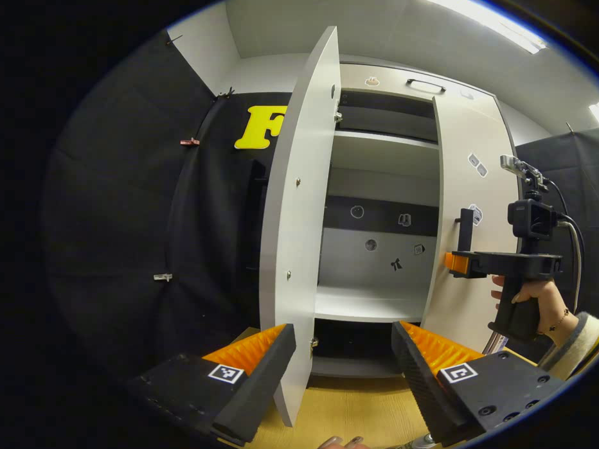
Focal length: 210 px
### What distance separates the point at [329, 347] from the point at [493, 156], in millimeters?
761 millimeters

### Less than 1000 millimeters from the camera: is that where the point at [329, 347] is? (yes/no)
Yes

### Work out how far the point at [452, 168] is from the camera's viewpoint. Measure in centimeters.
34.1 centimeters

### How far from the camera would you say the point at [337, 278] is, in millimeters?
661 millimeters

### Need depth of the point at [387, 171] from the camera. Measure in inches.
24.7 inches

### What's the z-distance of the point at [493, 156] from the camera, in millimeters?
309 millimeters

